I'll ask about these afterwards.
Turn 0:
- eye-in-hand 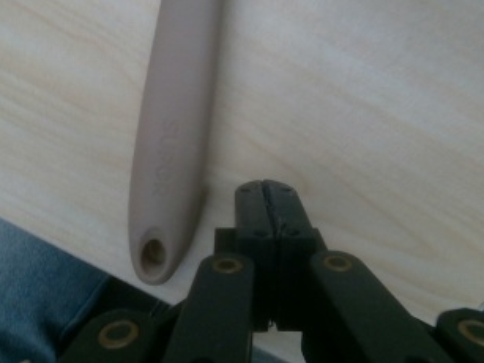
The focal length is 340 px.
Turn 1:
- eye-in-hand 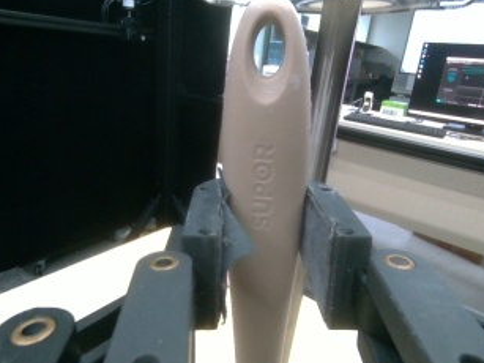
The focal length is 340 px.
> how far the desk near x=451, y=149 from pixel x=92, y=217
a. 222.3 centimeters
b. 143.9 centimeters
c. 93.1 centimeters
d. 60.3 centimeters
b.
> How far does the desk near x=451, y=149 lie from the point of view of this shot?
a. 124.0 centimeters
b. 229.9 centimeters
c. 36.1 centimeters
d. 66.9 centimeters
a.
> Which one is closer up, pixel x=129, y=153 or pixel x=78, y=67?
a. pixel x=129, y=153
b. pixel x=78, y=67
b.
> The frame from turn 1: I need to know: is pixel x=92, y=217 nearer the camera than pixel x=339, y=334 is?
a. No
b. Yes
a.
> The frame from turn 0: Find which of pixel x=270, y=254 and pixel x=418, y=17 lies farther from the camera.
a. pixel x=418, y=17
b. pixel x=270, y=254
a.
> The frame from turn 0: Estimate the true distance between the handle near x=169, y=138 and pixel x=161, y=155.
0.7 centimeters.
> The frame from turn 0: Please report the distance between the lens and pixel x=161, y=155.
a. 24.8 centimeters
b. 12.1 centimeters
b.
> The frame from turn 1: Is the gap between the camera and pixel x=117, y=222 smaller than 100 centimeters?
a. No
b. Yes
a.
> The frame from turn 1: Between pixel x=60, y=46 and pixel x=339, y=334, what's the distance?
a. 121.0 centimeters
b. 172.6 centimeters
a.
